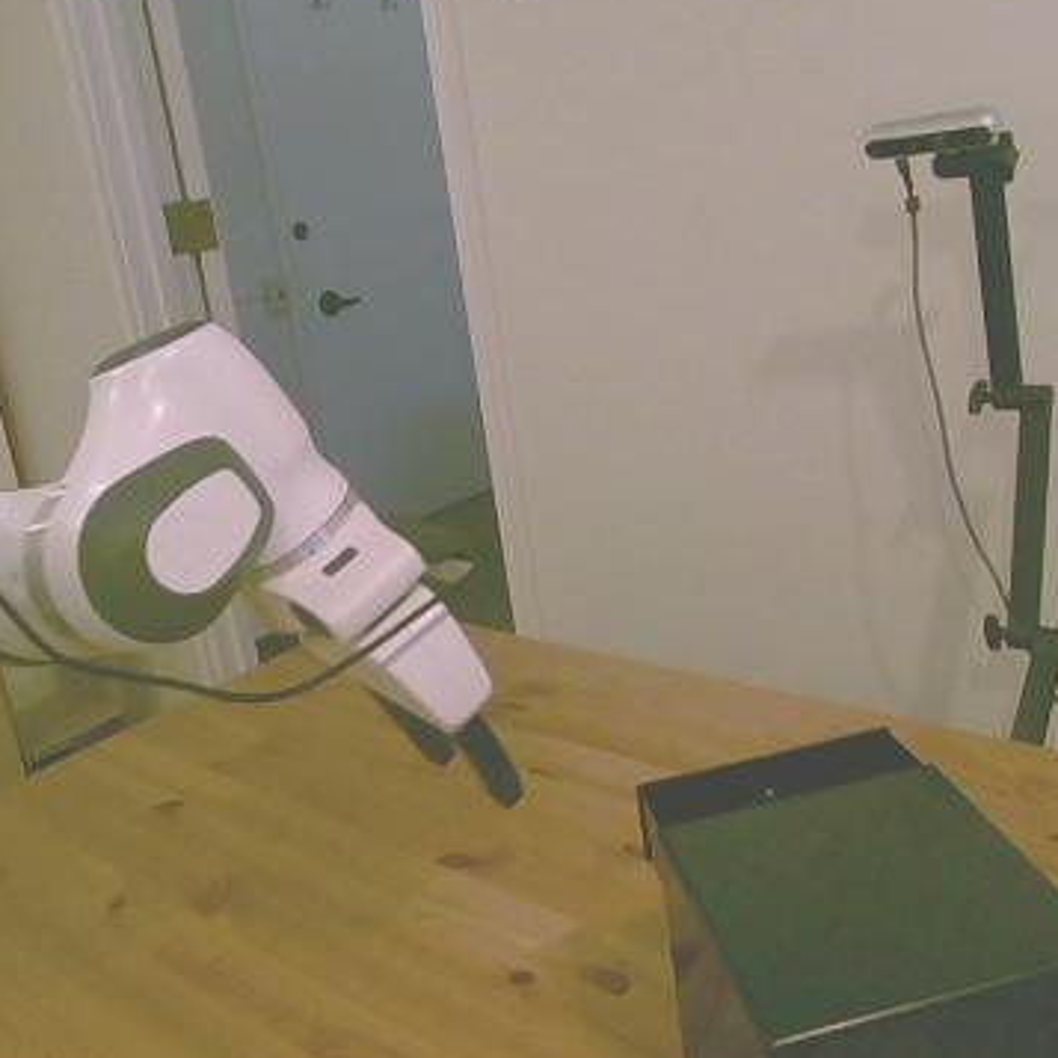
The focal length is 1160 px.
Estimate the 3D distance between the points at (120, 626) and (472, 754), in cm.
23.4
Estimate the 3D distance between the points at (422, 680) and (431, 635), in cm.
2.4
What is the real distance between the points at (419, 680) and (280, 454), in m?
0.142
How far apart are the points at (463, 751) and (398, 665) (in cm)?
10.0
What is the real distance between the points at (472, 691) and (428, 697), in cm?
2.7
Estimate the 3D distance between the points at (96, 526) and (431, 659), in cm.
18.5
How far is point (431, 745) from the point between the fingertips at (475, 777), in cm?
4.3
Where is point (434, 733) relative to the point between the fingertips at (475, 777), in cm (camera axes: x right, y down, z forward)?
-3.0, -2.4, 2.5
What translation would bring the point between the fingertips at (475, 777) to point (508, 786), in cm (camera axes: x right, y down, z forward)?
2.4, -0.6, -4.5
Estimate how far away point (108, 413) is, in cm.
58.4
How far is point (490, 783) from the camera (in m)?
0.710
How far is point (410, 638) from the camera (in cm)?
62.2
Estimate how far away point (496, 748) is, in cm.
70.6
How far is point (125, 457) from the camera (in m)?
0.566
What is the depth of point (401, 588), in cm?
62.3
